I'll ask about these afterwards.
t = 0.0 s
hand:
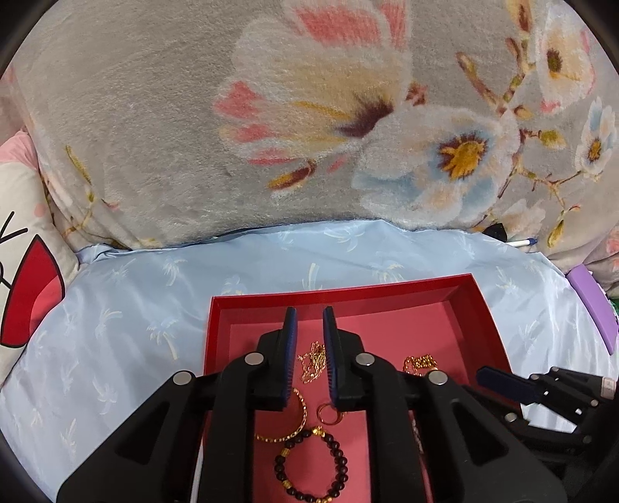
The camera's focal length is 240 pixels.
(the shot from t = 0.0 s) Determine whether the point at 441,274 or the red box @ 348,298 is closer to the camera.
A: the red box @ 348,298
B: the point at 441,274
A: the red box @ 348,298

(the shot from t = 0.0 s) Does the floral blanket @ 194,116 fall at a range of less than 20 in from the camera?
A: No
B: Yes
B: Yes

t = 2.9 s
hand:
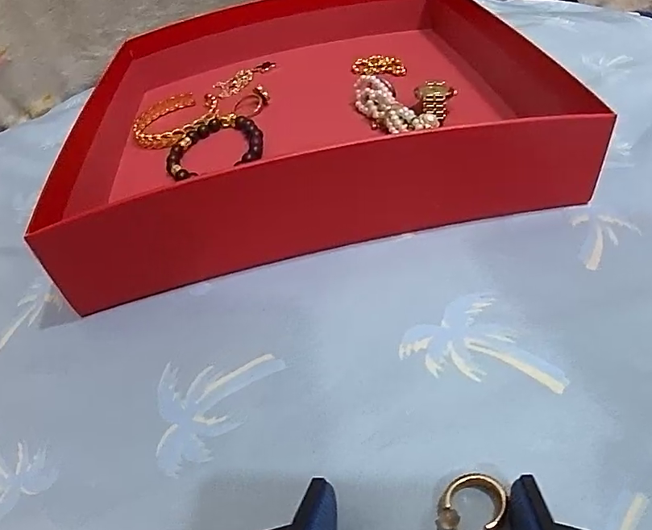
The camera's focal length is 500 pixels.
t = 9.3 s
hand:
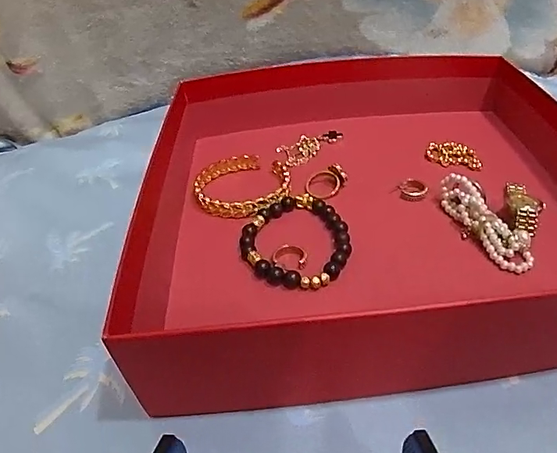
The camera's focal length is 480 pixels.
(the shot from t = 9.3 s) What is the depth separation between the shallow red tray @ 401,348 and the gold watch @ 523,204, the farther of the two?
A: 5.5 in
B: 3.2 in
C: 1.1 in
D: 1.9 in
B: 3.2 in

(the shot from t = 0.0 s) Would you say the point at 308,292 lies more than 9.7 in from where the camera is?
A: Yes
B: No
B: No

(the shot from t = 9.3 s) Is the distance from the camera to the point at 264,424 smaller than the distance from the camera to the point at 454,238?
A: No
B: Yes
B: Yes

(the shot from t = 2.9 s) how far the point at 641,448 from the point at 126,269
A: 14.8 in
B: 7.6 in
B: 7.6 in

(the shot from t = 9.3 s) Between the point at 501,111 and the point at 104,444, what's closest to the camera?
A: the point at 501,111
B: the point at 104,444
B: the point at 104,444

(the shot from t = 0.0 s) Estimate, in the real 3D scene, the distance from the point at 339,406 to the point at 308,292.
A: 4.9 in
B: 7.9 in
A: 4.9 in

